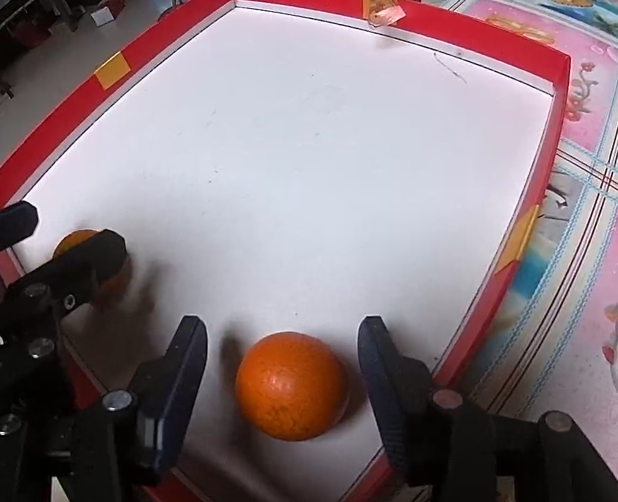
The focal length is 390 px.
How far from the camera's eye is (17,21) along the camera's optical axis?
2.458 metres

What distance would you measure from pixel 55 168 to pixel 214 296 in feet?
0.533

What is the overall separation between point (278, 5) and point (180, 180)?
0.545ft

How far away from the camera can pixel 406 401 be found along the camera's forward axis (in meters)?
0.080

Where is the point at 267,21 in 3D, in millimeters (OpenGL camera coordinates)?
(-29, 168, -249)

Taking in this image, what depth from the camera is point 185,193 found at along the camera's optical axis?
0.587 feet

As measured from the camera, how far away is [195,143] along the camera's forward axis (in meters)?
0.195

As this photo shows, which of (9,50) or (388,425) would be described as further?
(9,50)

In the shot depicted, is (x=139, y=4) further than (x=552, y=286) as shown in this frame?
Yes

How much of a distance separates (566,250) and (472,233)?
44 millimetres

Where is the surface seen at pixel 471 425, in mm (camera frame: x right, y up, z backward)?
(34, -36, -69)

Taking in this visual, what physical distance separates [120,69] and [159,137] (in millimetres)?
77

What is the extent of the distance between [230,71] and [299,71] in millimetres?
47

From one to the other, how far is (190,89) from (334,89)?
93 mm

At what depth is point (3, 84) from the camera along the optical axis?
88.28 inches

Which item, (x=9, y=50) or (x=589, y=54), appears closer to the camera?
(x=589, y=54)

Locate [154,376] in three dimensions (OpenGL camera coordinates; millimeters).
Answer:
(-36, -30, -85)

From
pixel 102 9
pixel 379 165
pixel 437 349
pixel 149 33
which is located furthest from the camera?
pixel 102 9

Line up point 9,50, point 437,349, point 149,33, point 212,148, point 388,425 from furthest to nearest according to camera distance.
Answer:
point 9,50 > point 149,33 > point 212,148 > point 437,349 > point 388,425

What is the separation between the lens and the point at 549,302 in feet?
0.423

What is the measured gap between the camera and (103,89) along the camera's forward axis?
222 millimetres

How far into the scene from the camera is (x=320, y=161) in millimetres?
175

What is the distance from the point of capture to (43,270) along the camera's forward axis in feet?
0.343
